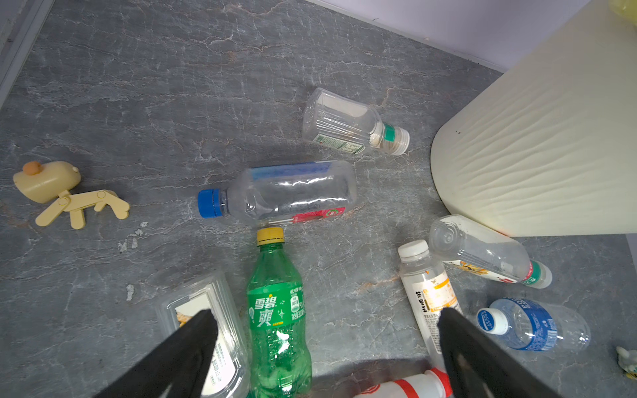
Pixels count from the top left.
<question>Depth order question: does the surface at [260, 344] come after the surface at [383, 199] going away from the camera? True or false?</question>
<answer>False</answer>
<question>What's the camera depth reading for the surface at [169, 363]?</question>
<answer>7 centimetres</answer>
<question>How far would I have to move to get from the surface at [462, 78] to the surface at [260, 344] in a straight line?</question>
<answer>59 centimetres</answer>
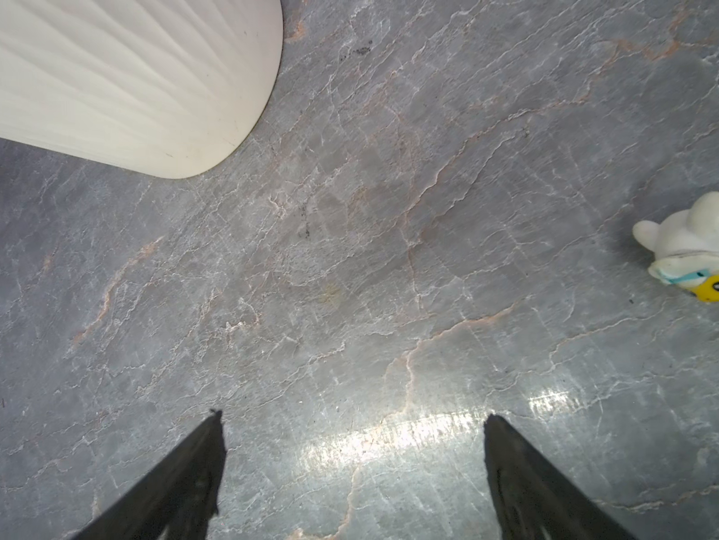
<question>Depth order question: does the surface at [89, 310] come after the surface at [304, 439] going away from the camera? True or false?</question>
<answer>True</answer>
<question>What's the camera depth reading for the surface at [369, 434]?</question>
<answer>23 centimetres</answer>
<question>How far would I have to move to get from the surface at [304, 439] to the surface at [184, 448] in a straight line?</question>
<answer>19 centimetres</answer>
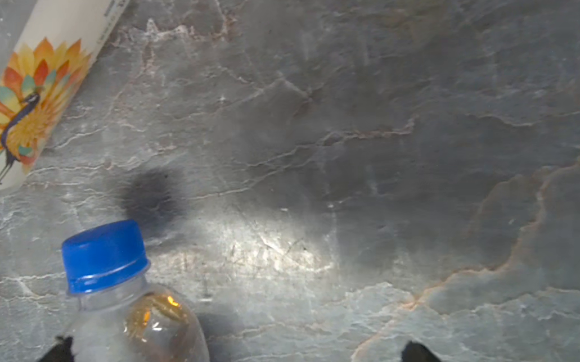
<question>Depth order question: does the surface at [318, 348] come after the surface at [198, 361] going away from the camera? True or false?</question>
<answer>True</answer>
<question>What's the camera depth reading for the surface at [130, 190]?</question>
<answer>17 centimetres</answer>
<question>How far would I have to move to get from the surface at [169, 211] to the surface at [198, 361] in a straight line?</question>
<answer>6 centimetres</answer>
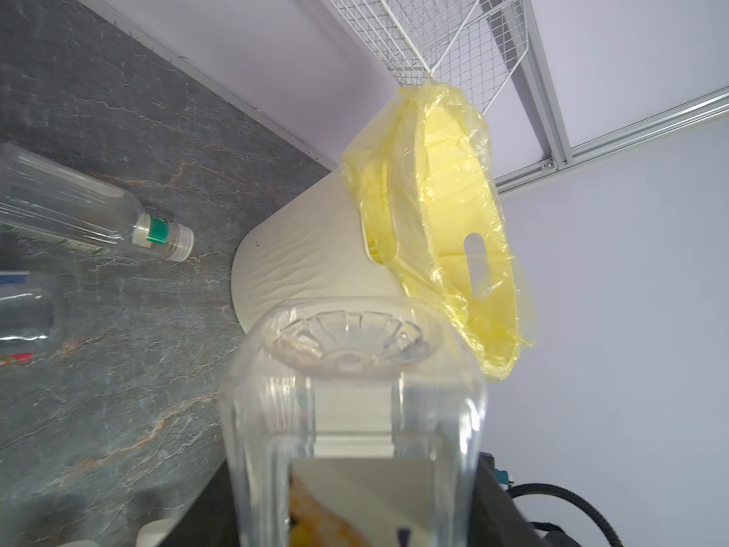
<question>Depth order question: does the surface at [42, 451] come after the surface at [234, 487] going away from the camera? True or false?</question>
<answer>True</answer>
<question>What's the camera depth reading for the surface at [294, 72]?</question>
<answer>48 centimetres</answer>
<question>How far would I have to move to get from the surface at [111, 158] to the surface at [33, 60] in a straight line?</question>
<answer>10 centimetres</answer>
